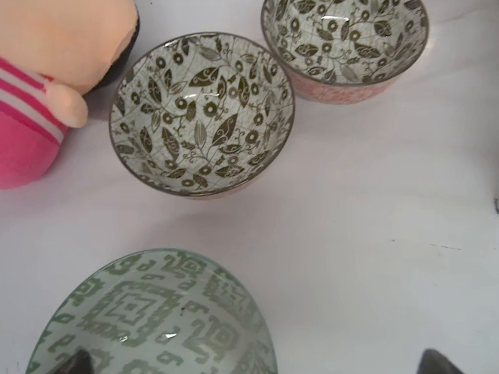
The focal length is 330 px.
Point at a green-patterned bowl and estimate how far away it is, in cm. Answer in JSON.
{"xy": [147, 365], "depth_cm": 20.4}
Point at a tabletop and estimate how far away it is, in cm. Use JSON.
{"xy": [453, 304], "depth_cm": 21.1}
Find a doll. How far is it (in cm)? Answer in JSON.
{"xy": [20, 65], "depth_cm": 21.9}
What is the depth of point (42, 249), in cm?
23.6
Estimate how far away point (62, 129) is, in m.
0.240
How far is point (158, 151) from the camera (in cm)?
24.0
